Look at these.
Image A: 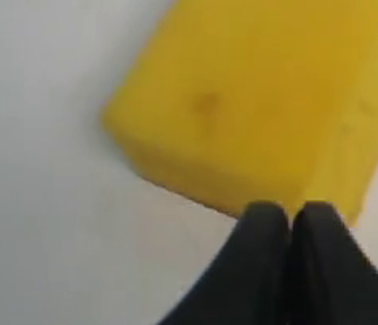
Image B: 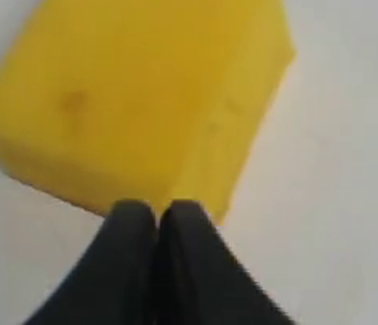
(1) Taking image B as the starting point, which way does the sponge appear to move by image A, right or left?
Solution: right
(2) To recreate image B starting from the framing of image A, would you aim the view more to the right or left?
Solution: right
